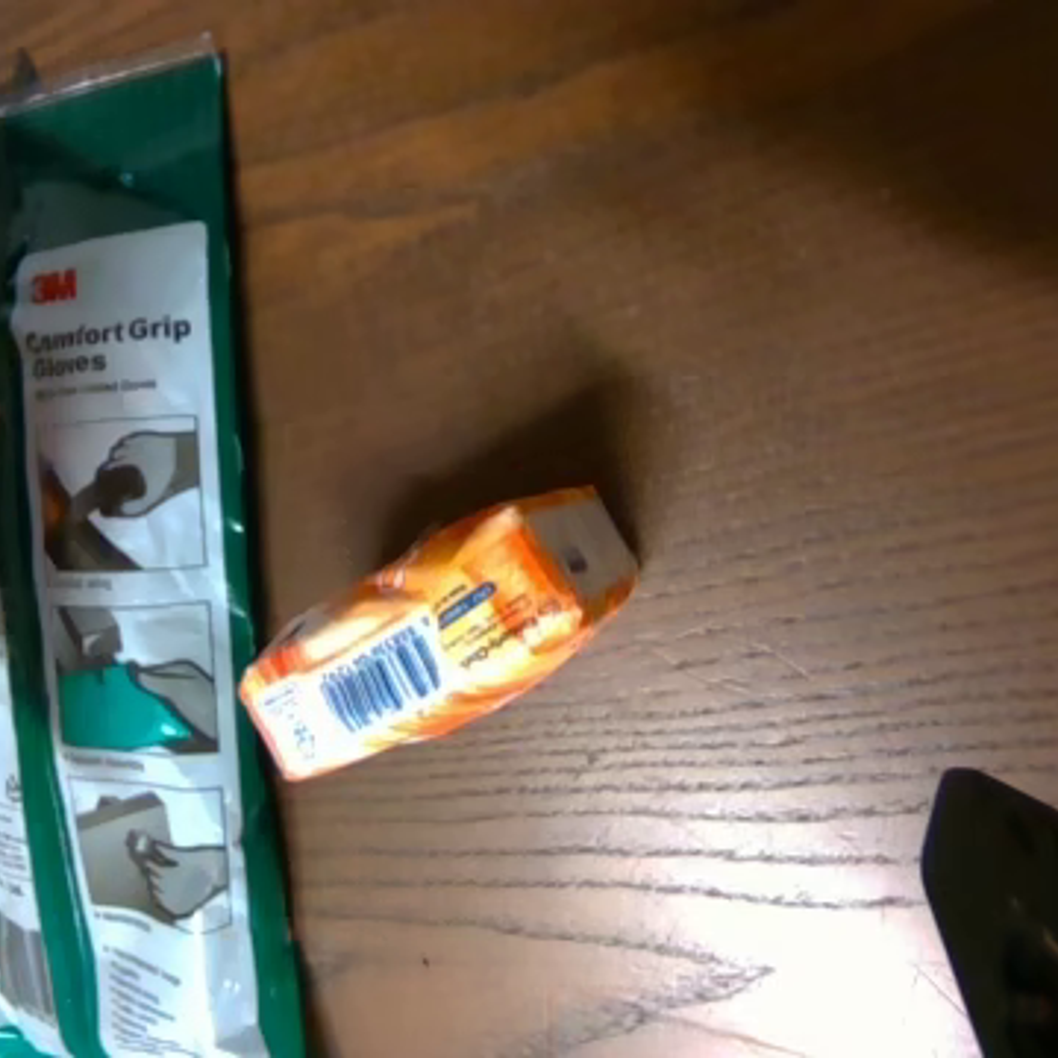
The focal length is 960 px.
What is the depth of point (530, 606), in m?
0.166
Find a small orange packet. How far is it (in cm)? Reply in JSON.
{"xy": [451, 630], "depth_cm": 17.2}
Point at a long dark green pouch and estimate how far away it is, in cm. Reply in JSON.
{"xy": [48, 201], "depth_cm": 25.3}
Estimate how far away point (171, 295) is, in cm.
23.7
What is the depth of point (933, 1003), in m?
0.197
